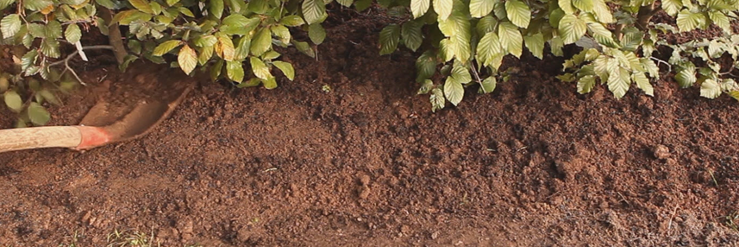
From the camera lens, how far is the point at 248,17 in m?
2.69

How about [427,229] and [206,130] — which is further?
[206,130]

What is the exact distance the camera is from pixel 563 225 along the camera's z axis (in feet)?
8.30

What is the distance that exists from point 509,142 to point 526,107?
194 millimetres

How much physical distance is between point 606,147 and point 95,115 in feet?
6.55

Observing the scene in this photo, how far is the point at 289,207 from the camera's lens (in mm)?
2675

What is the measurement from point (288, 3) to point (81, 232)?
1065 millimetres

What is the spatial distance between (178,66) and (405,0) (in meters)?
1.03

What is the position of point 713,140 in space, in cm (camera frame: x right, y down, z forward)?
(128, 6, 284)

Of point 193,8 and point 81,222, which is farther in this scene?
point 193,8

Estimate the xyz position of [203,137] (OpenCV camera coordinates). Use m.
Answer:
(-0.64, 0.05, 2.98)

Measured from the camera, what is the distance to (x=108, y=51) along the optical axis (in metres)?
3.42

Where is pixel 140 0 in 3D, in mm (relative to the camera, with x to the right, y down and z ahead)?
(-749, -401, 2509)

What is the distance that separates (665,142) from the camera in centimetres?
285

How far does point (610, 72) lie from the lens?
8.68ft

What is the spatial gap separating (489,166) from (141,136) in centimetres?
133

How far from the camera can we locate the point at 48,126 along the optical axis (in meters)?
2.84

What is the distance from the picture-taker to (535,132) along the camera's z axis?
291 cm

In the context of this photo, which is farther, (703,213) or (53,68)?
(53,68)

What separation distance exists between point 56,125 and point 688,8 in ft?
7.98

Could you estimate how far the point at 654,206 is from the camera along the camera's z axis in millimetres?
2583
